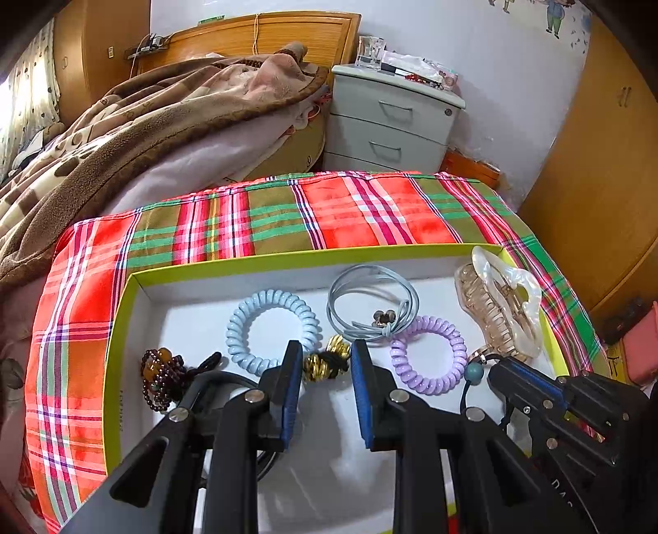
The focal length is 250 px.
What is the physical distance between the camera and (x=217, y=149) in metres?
0.367

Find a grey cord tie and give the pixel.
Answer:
(373,306)

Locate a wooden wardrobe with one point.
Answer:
(596,185)

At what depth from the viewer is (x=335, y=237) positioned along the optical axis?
191 millimetres

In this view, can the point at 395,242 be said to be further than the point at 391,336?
Yes

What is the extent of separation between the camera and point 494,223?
0.241m

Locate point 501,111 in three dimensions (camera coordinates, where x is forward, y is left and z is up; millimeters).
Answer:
(741, -804, 780)

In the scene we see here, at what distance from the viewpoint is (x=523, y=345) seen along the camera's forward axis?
11.9 cm

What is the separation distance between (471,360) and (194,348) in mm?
170

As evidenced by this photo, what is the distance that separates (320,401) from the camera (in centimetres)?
12.3

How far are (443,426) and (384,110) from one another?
0.790 metres

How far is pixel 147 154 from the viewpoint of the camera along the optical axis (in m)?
0.281

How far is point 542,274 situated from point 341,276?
9.40 inches

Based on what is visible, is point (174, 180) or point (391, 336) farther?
point (174, 180)

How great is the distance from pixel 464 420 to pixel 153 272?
0.547ft

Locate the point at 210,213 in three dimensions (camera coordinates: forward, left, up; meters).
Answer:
(0.199, 0.100, 0.060)

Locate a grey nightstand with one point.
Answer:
[391,124]

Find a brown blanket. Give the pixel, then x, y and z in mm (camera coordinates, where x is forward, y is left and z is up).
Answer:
(144, 135), at (288, 303, 247)

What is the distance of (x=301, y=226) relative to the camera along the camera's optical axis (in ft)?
0.633

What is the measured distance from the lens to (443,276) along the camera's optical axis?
0.183 metres

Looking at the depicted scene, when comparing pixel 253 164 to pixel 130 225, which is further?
pixel 253 164

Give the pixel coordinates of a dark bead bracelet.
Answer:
(159, 378)

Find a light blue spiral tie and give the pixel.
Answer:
[273, 328]
